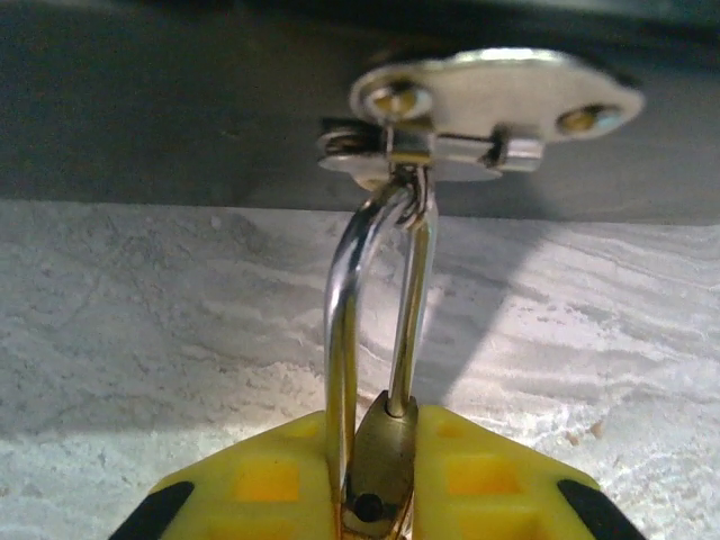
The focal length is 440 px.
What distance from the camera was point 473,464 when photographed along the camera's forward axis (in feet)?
0.23

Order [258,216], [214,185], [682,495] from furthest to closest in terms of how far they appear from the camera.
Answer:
[682,495] > [258,216] > [214,185]

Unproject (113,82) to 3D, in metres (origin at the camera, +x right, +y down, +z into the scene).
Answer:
(-0.027, -0.020, 0.047)

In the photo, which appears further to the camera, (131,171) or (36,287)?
(36,287)

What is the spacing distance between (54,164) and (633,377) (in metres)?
0.15

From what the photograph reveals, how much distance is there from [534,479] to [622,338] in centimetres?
8.0

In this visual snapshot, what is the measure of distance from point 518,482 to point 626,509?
8.7 cm

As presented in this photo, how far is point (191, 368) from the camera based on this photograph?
0.10 metres

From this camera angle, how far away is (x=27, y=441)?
95 millimetres

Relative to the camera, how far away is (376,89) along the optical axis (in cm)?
4.7

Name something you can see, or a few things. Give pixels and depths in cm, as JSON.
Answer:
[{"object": "metal hasp", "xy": [496, 96], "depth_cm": 4.6}, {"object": "brass padlock", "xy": [379, 479], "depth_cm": 8.0}]

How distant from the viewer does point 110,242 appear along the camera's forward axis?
0.10m

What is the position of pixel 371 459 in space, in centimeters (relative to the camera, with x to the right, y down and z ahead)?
(0.1, 3.5, 8.1)

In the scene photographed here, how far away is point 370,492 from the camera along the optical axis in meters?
0.08

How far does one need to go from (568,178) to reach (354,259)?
4.5 centimetres

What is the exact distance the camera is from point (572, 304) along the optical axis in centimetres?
12.2

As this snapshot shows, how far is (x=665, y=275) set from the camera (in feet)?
0.42
